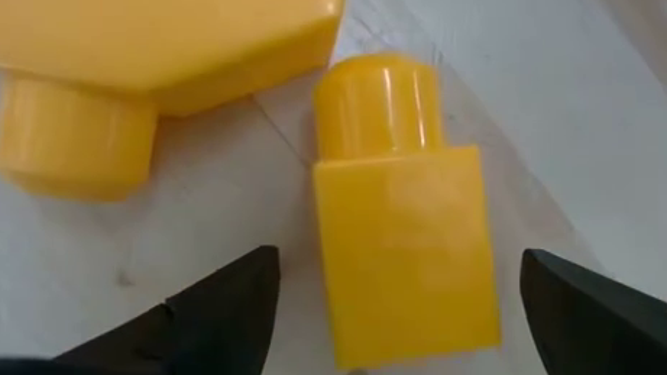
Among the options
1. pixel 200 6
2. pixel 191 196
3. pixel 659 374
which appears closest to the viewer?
pixel 659 374

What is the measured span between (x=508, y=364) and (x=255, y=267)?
7.4 centimetres

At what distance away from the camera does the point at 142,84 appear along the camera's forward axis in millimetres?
83

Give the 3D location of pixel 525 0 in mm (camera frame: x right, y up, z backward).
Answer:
(51, 49, -120)

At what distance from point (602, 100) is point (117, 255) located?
0.130m

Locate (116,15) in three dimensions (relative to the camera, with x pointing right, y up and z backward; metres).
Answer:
(-0.036, 0.029, -0.080)

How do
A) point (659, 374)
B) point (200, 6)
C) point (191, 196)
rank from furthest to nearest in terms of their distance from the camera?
point (191, 196) → point (200, 6) → point (659, 374)

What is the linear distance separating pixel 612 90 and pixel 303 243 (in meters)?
0.092

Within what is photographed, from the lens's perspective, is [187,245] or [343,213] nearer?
[343,213]

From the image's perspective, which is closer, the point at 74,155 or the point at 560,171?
the point at 74,155

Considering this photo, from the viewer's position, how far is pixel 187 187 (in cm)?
11.4

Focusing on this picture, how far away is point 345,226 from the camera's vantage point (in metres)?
0.089

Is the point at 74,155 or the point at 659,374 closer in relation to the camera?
the point at 659,374

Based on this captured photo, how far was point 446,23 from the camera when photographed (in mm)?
118

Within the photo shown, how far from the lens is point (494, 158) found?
120 mm

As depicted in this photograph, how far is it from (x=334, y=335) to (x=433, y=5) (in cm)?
8.4

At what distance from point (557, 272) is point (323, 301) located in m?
0.055

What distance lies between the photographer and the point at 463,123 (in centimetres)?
11.9

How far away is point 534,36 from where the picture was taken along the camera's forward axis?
120mm

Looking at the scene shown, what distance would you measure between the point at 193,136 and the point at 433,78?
5.8 centimetres

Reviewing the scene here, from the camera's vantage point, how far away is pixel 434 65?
118 mm

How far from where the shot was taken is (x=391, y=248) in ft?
0.290

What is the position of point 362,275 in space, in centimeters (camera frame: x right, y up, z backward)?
(0.6, -1.7, -8.8)
